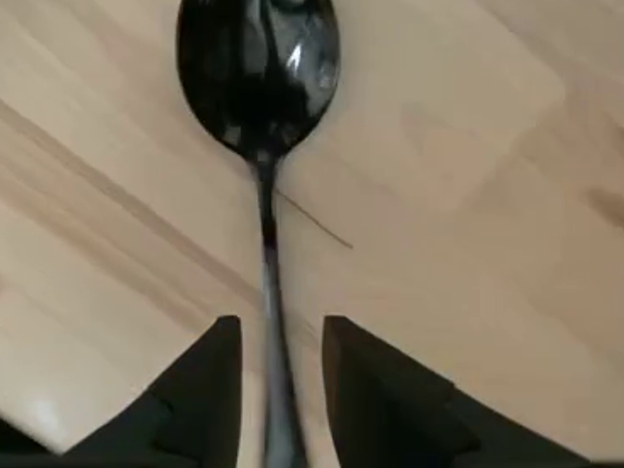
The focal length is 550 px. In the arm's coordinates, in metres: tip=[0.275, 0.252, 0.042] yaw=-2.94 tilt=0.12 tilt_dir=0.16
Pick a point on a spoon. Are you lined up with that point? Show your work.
Spoon: at (260, 55)
Where the gripper would land: (295, 252)
Gap right in the picture ~ -0.011 m
Gap up in the picture ~ 0.052 m
Picture right, in the arm's axes = (cos(yaw), sin(yaw)) = (cos(-2.94), sin(-2.94)) = (-0.980, -0.200)
Picture up, in the arm's axes = (-sin(yaw), cos(yaw)) = (0.200, -0.980)
Move = gap right * picture right + gap up * picture up = -0.011 * (-0.980, -0.200) + 0.052 * (0.200, -0.980) = (0.021, -0.049) m
New position = tip + move = (0.275, 0.252) + (0.021, -0.049) = (0.296, 0.203) m
Distance to move = sqrt(0.021**2 + (-0.049)**2) = 0.053 m
Lined up (within 0.02 m)? 0.053 >= 0.02, so no
